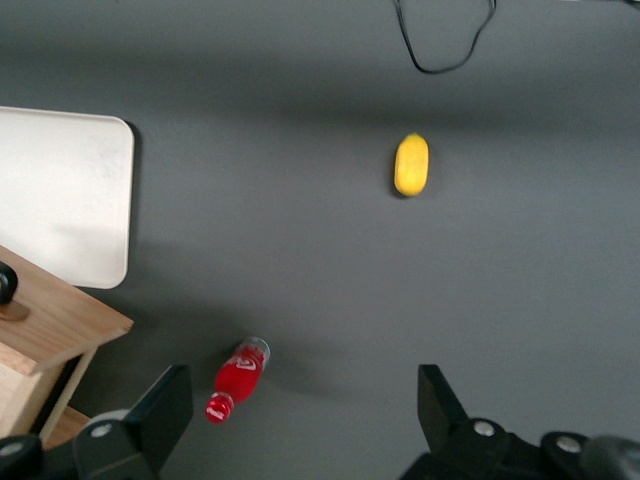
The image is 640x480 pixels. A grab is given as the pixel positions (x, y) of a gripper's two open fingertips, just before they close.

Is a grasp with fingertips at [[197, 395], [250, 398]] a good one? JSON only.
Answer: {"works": true}

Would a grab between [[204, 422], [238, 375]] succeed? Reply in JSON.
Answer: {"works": true}

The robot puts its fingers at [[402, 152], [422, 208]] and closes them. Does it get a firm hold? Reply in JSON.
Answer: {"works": false, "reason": "finger_hits_object"}

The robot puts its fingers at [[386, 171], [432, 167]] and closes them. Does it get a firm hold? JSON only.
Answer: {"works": true}

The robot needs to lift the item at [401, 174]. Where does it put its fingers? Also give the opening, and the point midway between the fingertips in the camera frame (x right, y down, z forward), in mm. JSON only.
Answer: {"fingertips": [[387, 165], [431, 166]], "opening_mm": 65, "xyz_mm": [127, -111, 576]}

